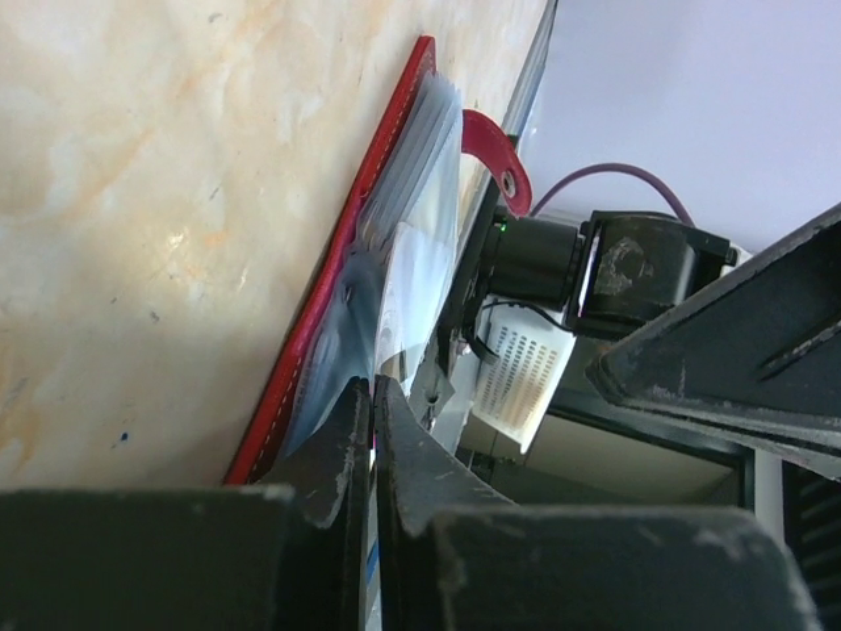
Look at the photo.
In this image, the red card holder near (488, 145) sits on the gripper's right.
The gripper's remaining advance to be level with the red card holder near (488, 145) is 8.3 centimetres.
